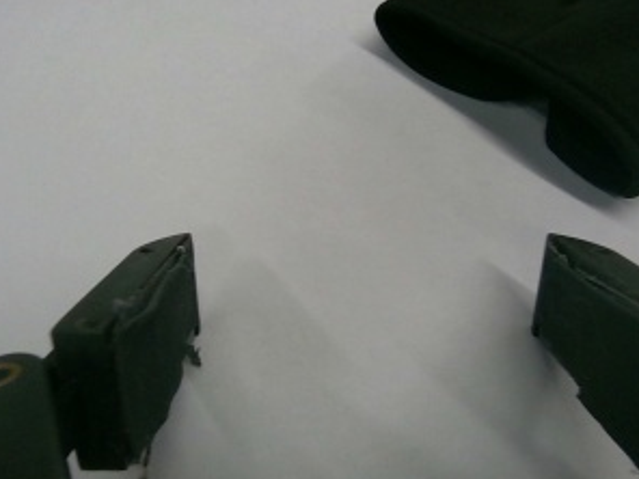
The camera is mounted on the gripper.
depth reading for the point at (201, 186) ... 13 cm
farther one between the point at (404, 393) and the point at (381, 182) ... the point at (381, 182)
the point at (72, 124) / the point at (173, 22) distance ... 5 cm
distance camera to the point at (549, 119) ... 13 cm
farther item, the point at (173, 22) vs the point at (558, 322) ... the point at (173, 22)
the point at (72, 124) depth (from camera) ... 14 cm
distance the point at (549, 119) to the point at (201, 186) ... 10 cm
